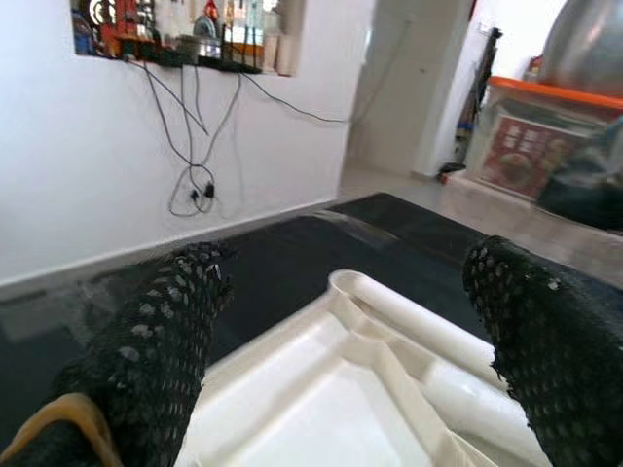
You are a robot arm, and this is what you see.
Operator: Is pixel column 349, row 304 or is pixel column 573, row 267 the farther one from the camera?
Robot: pixel column 573, row 267
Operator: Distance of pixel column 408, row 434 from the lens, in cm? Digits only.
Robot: 29.8
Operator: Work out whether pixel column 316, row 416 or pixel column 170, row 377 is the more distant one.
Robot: pixel column 316, row 416
